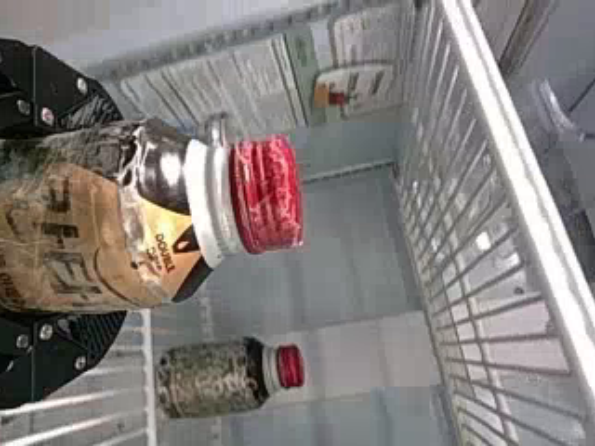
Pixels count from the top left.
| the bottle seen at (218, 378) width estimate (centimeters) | 5.9 |
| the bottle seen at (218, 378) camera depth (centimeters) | 34.8 |
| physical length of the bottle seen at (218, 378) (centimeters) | 13.0 |
